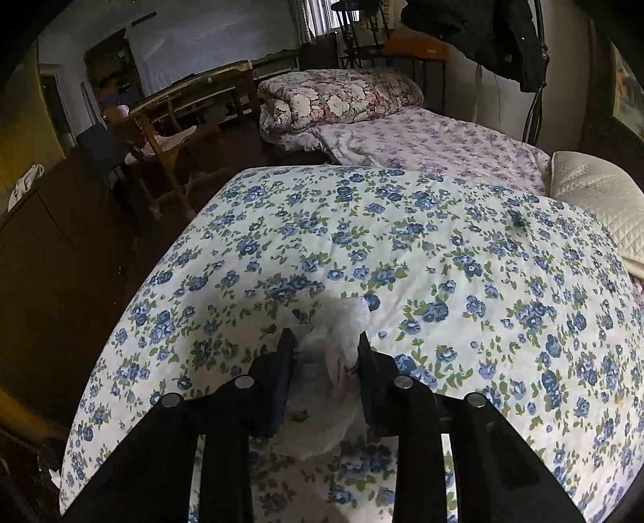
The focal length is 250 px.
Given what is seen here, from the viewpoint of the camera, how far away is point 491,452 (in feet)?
0.134

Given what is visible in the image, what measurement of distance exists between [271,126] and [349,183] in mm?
1007

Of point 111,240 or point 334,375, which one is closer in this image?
point 334,375

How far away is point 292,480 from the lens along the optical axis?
0.277ft

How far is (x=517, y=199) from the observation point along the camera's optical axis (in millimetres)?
193

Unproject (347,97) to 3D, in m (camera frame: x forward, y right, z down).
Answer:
(0.894, 0.108, -0.783)

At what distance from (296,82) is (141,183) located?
1038 millimetres

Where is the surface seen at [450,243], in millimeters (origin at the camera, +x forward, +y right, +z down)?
(164, 93, -23)

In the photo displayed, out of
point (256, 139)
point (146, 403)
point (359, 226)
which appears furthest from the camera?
point (256, 139)

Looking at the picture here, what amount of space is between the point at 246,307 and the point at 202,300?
0.124ft

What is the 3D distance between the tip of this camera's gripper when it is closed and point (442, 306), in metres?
0.071

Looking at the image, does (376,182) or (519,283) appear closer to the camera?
(519,283)

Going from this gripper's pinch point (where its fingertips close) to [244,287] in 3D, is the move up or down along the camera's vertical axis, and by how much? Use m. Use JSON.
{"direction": "up", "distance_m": 0.028}

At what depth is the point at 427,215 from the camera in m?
0.188

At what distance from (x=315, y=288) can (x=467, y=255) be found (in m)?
0.109

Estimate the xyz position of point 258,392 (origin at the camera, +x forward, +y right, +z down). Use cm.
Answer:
(7.2, -2.1, 3.8)

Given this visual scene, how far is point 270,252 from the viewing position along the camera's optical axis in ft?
0.599

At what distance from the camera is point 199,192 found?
1323 mm

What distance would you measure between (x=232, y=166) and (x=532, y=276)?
175.3 cm

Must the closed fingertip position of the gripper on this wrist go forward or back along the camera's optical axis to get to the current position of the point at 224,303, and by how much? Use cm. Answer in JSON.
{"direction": "forward", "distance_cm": 2.8}

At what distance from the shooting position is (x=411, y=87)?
1004mm

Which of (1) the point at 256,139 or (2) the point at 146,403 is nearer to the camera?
(2) the point at 146,403

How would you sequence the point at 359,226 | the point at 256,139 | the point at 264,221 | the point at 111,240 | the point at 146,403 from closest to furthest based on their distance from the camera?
the point at 146,403 → the point at 359,226 → the point at 264,221 → the point at 111,240 → the point at 256,139

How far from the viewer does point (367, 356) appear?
9.3cm

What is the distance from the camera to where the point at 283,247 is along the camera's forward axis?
0.184 meters

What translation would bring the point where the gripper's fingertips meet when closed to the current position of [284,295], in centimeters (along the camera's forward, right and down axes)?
(2.5, -2.5, -2.3)
